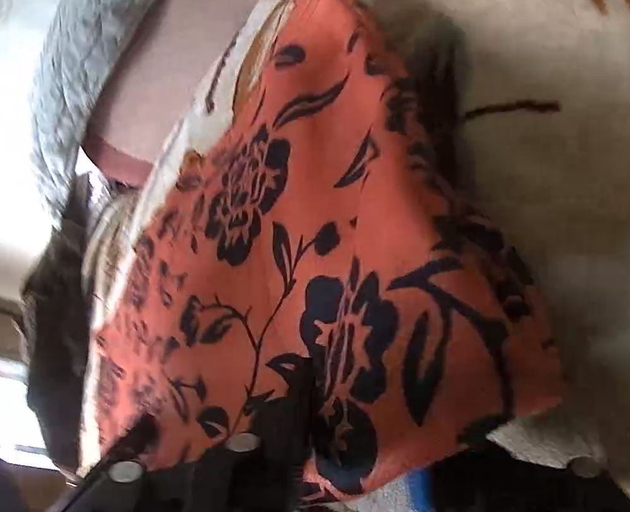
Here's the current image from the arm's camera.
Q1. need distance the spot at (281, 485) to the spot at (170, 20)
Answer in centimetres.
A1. 63 centimetres.

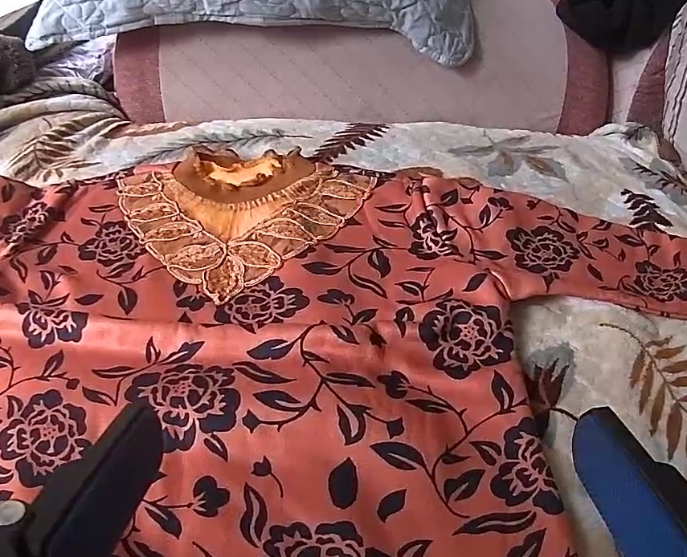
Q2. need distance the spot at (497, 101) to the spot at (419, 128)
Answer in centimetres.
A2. 14 centimetres.

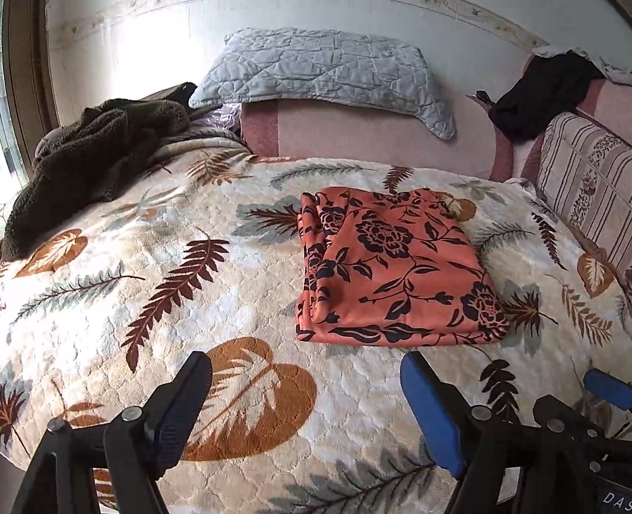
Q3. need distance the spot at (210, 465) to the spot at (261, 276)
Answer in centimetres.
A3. 23 centimetres.

